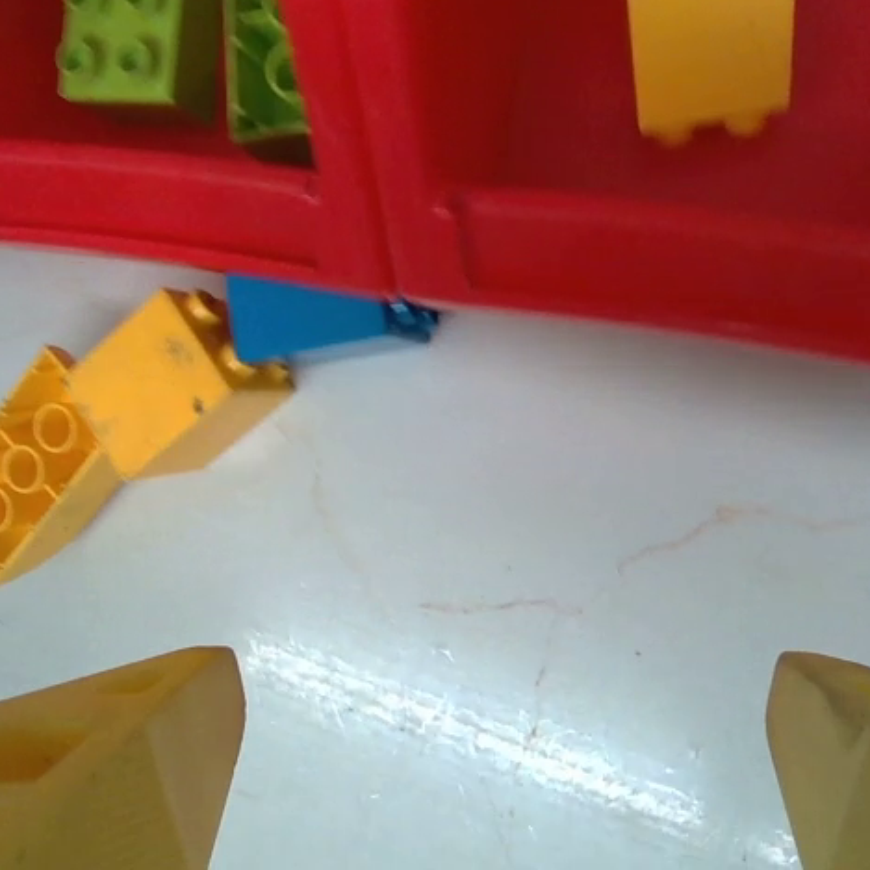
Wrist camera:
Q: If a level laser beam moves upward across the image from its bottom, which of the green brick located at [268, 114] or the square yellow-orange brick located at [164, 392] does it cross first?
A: The square yellow-orange brick.
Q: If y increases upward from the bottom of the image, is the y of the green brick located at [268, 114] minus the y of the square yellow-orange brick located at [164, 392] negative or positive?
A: Positive.
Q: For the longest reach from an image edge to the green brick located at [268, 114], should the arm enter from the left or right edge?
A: Right.
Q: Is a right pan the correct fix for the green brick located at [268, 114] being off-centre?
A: No.
